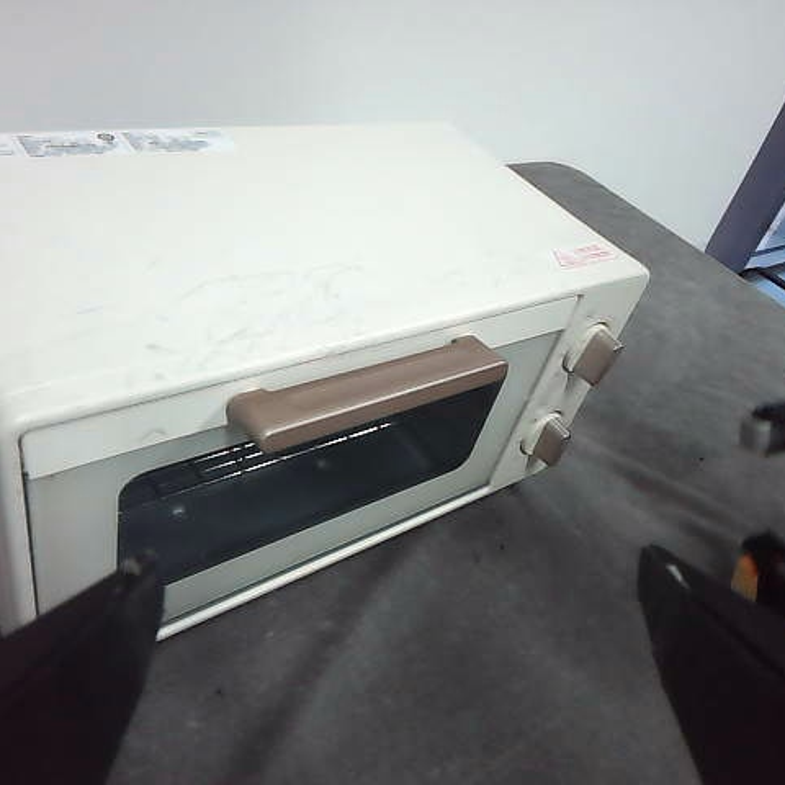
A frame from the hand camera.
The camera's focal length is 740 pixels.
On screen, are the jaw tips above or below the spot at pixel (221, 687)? above
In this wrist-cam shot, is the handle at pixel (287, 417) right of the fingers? no
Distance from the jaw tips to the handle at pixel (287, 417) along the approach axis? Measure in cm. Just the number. 16.0
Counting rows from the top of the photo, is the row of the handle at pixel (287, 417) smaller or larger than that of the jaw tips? smaller
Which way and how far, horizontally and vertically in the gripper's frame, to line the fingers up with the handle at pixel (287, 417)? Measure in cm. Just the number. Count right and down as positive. (-4.6, 3.8)
